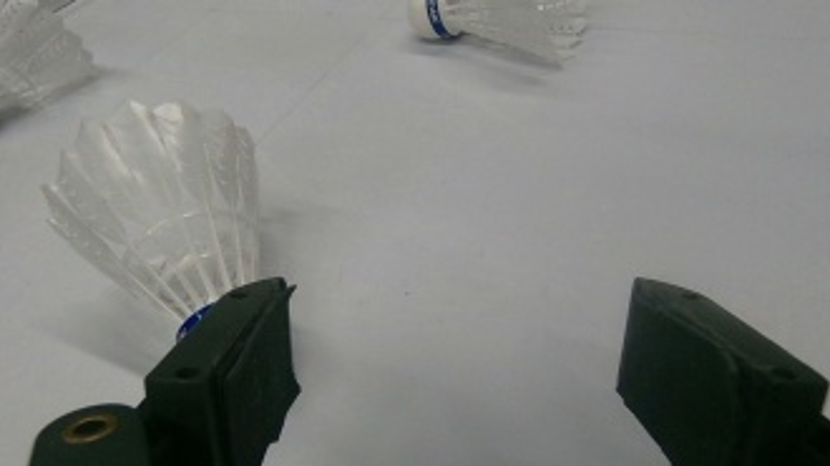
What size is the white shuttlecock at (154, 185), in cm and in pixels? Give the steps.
Real size ≈ 5.6 cm
Opposite edges: (82, 126), (255, 269)
Apparent size = √((255 − 82)² + (269 − 126)²) = 224 px
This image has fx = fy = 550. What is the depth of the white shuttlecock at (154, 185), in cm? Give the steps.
Distance = focal length × real size ÷ apparent size = 550 × 5.6 ÷ 224 = 13.8 cm
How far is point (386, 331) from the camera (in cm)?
15.7
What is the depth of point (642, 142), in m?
0.20
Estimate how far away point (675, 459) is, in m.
0.08
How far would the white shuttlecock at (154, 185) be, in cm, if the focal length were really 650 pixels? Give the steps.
Distance = focal length × real size ÷ apparent size = 650 × 5.6 ÷ 224 = 16.2 cm
